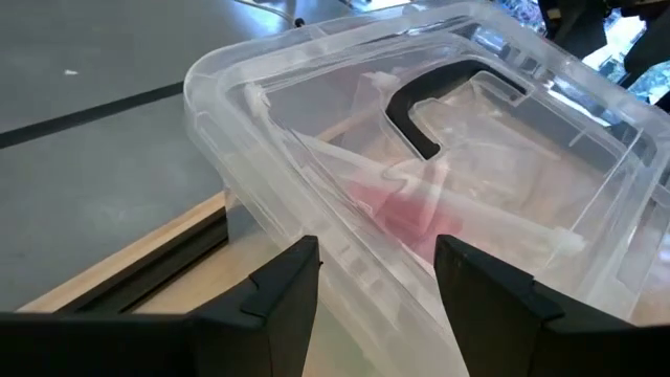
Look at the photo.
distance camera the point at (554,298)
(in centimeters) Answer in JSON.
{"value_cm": 6.3}

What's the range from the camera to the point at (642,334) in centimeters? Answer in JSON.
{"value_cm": 3.8}

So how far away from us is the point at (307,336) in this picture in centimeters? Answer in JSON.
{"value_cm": 8.9}

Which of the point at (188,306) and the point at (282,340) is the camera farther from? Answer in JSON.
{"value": "point at (188,306)"}

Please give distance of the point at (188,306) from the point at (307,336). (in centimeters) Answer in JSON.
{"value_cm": 17.4}

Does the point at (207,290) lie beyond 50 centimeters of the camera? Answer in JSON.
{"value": false}

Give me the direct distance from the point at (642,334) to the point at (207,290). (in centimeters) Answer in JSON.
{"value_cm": 24.5}

